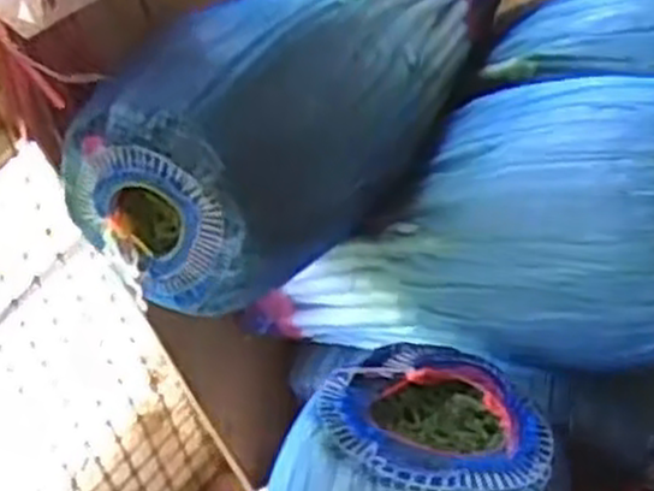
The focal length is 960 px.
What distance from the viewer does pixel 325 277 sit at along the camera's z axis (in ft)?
3.768

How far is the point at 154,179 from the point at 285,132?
0.133 meters

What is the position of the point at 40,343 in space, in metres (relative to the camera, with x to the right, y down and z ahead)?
(-0.326, 0.111, 1.145)

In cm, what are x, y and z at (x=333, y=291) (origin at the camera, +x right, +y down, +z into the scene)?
(0.8, 5.4, 114.8)

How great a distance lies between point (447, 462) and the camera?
0.821 metres

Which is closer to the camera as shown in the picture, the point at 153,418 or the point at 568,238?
the point at 568,238

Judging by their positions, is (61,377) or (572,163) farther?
(61,377)

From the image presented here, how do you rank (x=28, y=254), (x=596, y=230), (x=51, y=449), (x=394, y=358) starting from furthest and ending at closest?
(x=51, y=449), (x=28, y=254), (x=394, y=358), (x=596, y=230)

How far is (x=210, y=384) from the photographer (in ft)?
4.163

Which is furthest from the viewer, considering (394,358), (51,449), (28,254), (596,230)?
(51,449)

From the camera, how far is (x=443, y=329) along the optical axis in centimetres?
101.5

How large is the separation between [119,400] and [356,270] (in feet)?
1.281

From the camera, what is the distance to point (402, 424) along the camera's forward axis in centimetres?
90.0

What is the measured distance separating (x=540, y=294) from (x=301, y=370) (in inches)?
19.32

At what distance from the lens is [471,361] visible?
94.1 centimetres

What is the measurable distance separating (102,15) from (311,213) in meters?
0.292

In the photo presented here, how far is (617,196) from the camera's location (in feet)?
2.707

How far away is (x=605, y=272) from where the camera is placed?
83.8 centimetres

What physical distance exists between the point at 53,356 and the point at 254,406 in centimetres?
26.7

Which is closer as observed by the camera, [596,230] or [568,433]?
[596,230]

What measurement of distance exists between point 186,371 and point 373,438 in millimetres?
467

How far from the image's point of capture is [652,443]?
0.993 m

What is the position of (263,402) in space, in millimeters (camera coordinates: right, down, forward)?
(-82, 206, 1297)
